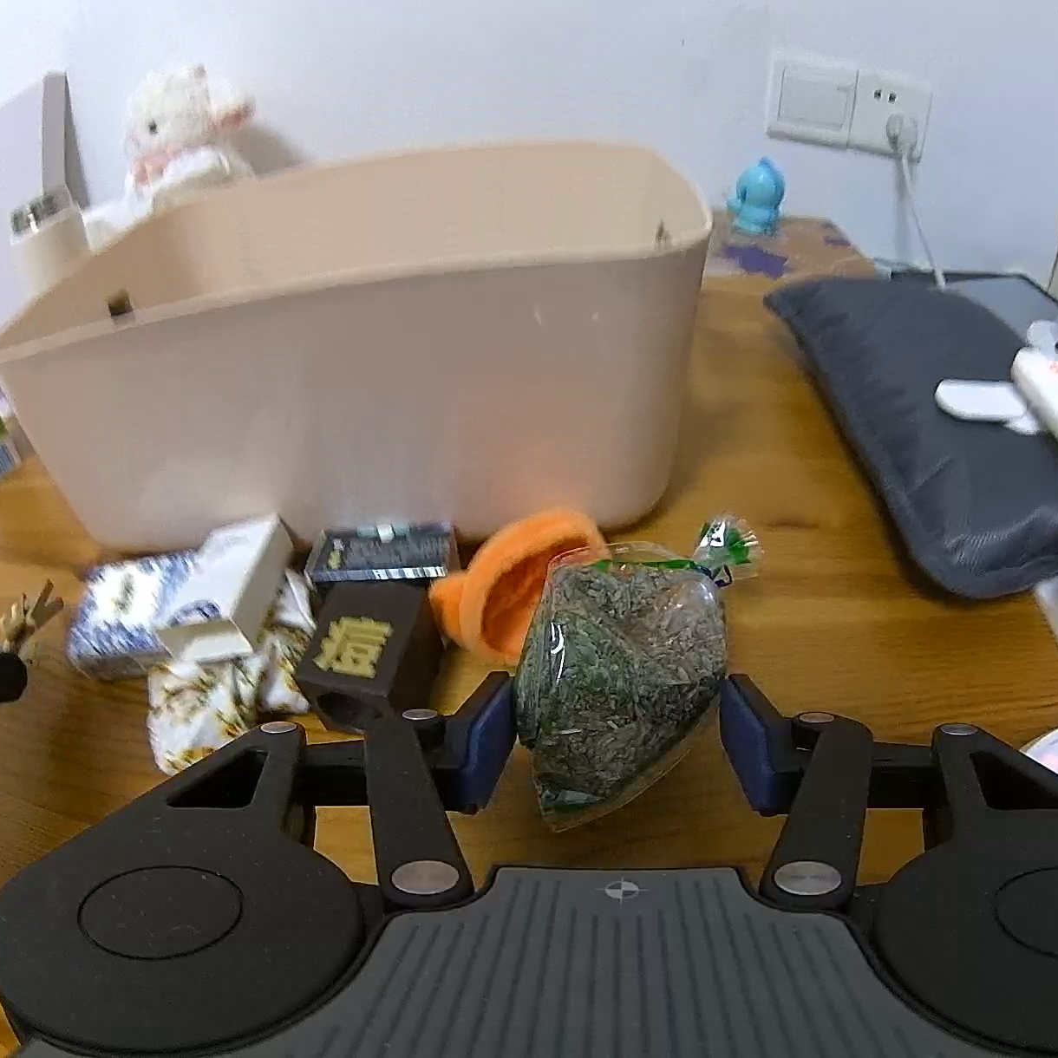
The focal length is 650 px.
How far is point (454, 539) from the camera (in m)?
0.225
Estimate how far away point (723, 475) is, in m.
0.283
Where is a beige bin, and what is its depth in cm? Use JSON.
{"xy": [462, 336], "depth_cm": 17.1}
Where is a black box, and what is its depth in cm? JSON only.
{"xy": [371, 660], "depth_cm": 17.3}
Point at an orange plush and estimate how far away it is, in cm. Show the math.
Pixel: (486, 605)
Edge pixels: (457, 643), (568, 510)
Apparent size = sqrt((568 - 457)^2 + (643 - 510)^2) = 173 px
True size: about 5.5 cm
Distance = focal length * true size / apparent size = 650 * 5.5 / 173 = 20.7 cm
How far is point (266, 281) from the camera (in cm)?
32.7
